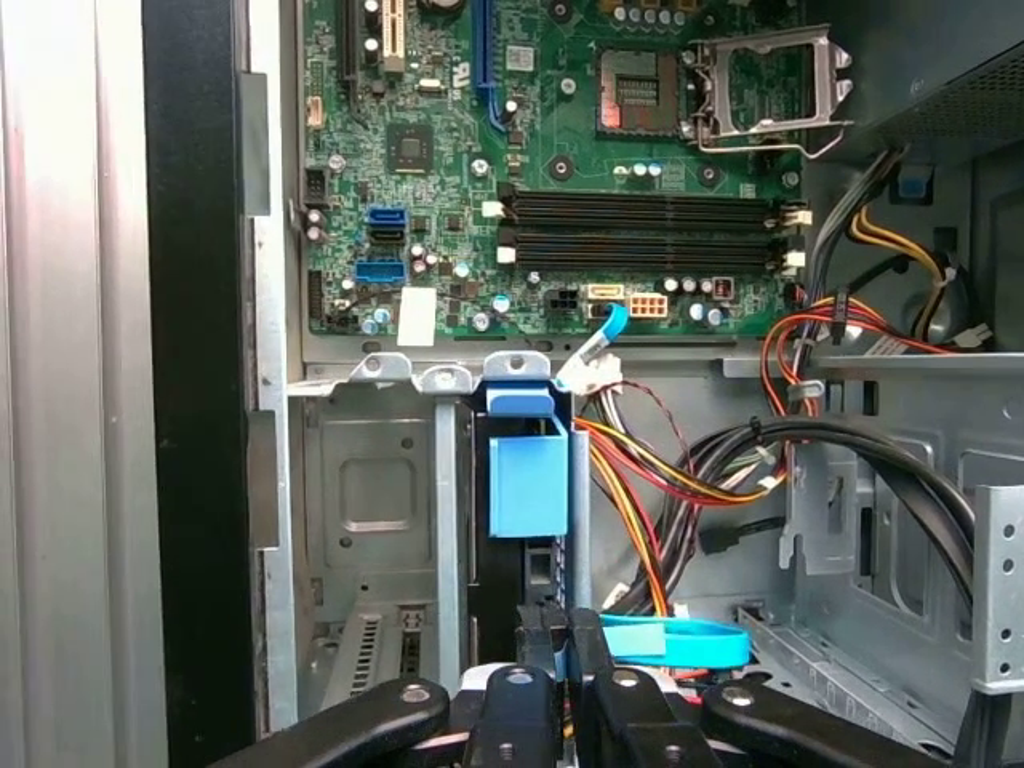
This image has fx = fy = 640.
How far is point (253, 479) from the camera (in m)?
0.14
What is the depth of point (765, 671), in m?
0.28
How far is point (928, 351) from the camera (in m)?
0.29
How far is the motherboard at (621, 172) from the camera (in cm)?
31.5
